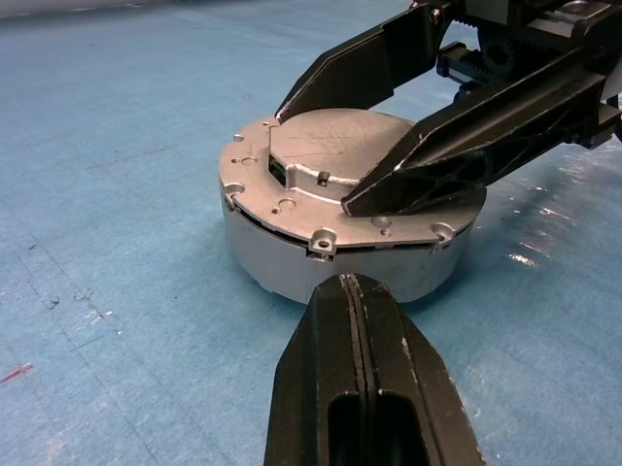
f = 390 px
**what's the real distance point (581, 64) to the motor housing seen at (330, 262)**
~3.6 inches

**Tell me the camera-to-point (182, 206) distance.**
~7.1 inches

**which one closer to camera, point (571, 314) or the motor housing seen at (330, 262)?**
The motor housing seen at (330, 262)

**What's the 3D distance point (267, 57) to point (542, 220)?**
~11.4 inches

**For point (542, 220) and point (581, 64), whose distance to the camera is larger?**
Point (542, 220)

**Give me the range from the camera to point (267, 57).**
~14.3 inches

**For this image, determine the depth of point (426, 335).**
~5.1 inches

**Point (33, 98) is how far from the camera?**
~10.5 inches

